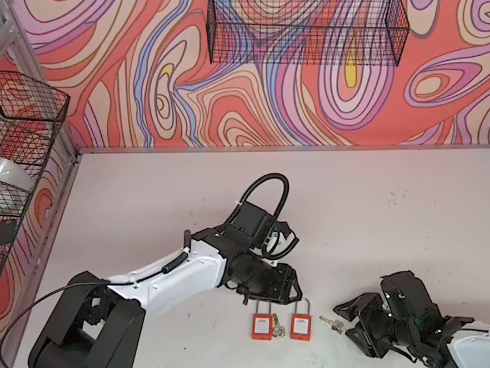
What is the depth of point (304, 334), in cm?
89.1
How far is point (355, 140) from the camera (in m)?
1.27
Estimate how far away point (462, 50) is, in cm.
106.8
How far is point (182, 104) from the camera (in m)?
1.18
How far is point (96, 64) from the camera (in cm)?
108.2
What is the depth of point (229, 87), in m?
1.14
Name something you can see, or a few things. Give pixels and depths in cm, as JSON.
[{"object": "white tape roll", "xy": [1, 186], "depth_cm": 71.8}]
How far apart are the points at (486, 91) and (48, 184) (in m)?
1.14
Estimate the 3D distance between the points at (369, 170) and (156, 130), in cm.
57.9
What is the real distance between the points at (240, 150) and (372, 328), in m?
0.65
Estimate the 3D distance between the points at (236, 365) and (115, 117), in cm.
70.4
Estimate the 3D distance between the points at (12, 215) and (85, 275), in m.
0.36
